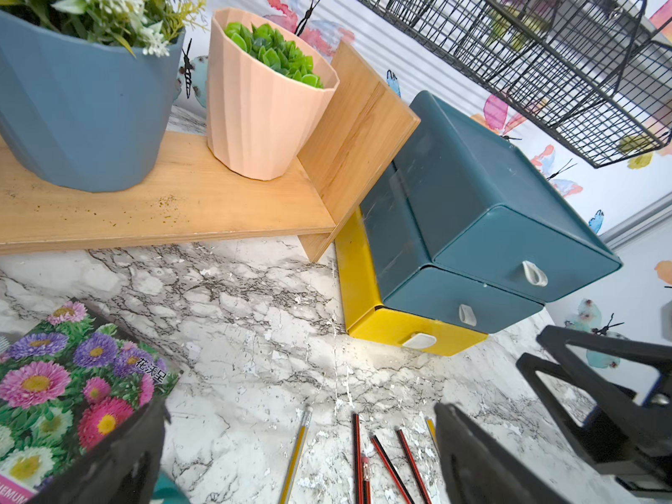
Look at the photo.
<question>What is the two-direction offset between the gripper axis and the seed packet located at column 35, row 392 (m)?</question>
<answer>left 0.184, down 0.080</answer>
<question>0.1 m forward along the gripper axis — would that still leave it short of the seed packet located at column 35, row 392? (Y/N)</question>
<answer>N</answer>
